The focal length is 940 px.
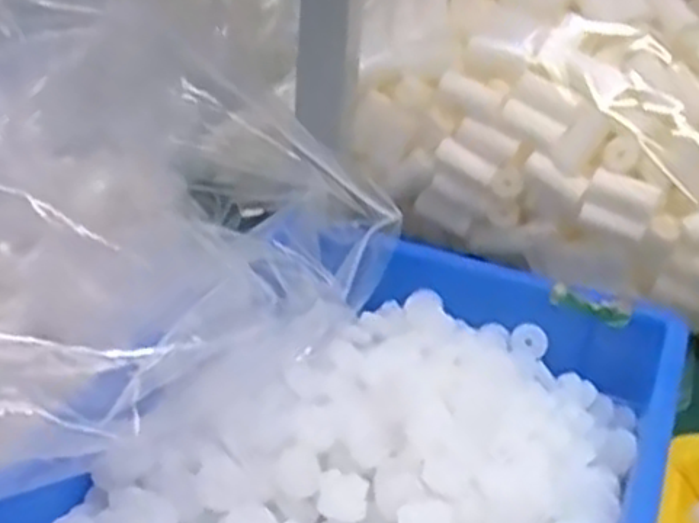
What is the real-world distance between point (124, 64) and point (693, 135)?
0.33 m

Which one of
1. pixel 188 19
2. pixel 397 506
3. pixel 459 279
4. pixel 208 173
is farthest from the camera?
pixel 188 19

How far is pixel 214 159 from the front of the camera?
498 millimetres

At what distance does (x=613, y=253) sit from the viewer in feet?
1.89

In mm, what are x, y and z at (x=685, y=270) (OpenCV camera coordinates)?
(200, 6, 556)

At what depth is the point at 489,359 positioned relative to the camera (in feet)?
1.56

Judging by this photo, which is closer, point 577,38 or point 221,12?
point 577,38

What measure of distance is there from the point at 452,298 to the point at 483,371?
0.348ft

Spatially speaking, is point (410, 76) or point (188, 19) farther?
point (188, 19)

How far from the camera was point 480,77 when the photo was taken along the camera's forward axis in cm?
58.5

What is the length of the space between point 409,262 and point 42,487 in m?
0.26

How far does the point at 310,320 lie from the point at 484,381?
89mm

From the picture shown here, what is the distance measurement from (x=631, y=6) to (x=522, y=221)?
0.15 meters

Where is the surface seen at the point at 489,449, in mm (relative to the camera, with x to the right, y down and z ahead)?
(60, 81, 406)

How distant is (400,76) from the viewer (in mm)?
613

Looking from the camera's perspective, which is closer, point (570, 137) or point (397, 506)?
point (397, 506)

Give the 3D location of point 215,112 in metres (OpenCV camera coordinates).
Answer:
(-0.070, -0.078, 0.491)

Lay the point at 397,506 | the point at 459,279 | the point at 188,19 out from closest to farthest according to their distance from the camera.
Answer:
1. the point at 397,506
2. the point at 459,279
3. the point at 188,19

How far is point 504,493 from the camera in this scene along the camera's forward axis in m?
0.39

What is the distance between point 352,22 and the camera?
556mm

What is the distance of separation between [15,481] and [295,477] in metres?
0.11

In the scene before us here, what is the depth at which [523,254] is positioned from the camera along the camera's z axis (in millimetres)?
601

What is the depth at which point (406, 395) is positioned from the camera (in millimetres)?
415
